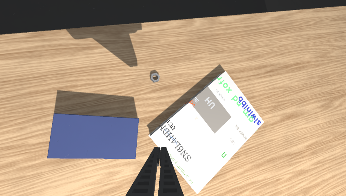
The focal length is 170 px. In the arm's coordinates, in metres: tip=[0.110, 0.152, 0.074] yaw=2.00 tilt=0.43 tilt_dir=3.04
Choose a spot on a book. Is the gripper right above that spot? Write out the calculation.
Book: at (208, 130)
Spot straight below the gripper: (147, 136)
Offset right in the image ~ 0.112 m
Offset up in the image ~ 0.010 m
Image right, in the arm's axes = (cos(yaw), sin(yaw)) = (cos(2.00), sin(2.00)) = (-0.416, 0.909)
Image up, in the arm's axes = (-sin(yaw), cos(yaw)) = (-0.909, -0.416)
Move = offset right * image right + offset up * image up = 0.112 * (-0.416, 0.909) + 0.010 * (-0.909, -0.416) = (-0.056, 0.098) m
New position = tip + move = (0.110, 0.152) + (-0.056, 0.098) = (0.054, 0.250) m
Distance to move = sqrt((-0.056)**2 + 0.098**2) = 0.113 m
Lined up (within 0.02 m)? 0.113 >= 0.02, so no
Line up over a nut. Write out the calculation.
Nut: at (157, 75)
Spot straight below the gripper: (147, 136)
Offset right in the image ~ 0.015 m
Offset up in the image ~ 0.115 m
Image right, in the arm's axes = (cos(yaw), sin(yaw)) = (cos(2.00), sin(2.00)) = (-0.416, 0.909)
Image up, in the arm's axes = (-sin(yaw), cos(yaw)) = (-0.909, -0.416)
Move = offset right * image right + offset up * image up = 0.015 * (-0.416, 0.909) + 0.115 * (-0.909, -0.416) = (-0.111, -0.034) m
New position = tip + move = (0.110, 0.152) + (-0.111, -0.034) = (-0.001, 0.118) m
Distance to move = sqrt((-0.111)**2 + (-0.034)**2) = 0.116 m
Lined up before moving (within 0.02 m)? 0.116 >= 0.02, so no
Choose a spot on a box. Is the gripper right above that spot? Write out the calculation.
Box: at (93, 137)
Spot straight below the gripper: (147, 136)
Offset right in the image ~ -0.085 m
Offset up in the image ~ 0.005 m
Image right, in the arm's axes = (cos(yaw), sin(yaw)) = (cos(2.00), sin(2.00)) = (-0.416, 0.909)
Image up, in the arm's axes = (-sin(yaw), cos(yaw)) = (-0.909, -0.416)
Move = offset right * image right + offset up * image up = -0.085 * (-0.416, 0.909) + 0.005 * (-0.909, -0.416) = (0.031, -0.079) m
New position = tip + move = (0.110, 0.152) + (0.031, -0.079) = (0.141, 0.073) m
Distance to move = sqrt(0.031**2 + (-0.079)**2) = 0.085 m
Lined up (within 0.02 m)? 0.085 >= 0.02, so no
